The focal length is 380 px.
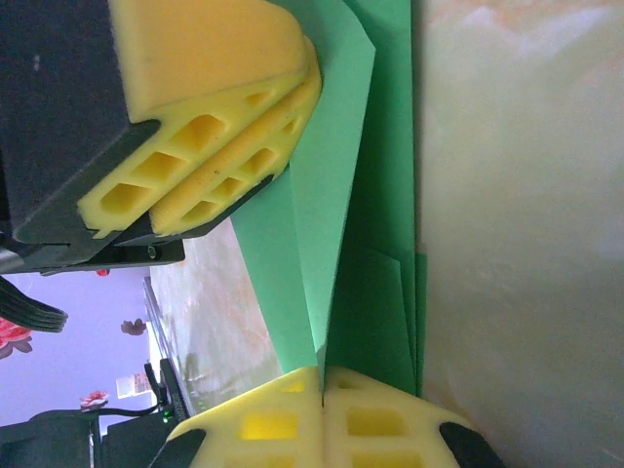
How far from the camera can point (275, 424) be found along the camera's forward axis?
0.071m

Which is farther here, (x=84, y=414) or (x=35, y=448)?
(x=84, y=414)

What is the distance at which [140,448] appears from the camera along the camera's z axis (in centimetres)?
33.5

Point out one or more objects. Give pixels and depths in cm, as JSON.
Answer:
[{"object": "creased layers", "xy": [336, 185], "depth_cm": 8.8}]

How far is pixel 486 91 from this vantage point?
0.200 feet

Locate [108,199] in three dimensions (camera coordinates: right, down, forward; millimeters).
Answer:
(-46, -8, 83)

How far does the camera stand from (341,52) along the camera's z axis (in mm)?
83

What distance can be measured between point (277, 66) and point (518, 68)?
4.4 cm

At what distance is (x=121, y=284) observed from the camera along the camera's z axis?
0.613 metres

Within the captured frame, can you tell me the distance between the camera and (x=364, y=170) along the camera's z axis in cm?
8.8

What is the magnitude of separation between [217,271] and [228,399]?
7.6cm

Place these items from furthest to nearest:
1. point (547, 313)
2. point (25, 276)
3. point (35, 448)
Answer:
point (25, 276)
point (35, 448)
point (547, 313)

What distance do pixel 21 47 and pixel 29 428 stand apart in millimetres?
353

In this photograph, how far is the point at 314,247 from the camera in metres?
0.093

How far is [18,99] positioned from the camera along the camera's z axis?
0.072m

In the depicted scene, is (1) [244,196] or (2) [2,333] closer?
(1) [244,196]

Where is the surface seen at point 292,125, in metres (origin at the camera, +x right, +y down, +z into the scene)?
(-0.006, -0.028, 0.097)

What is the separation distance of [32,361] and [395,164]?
0.701m
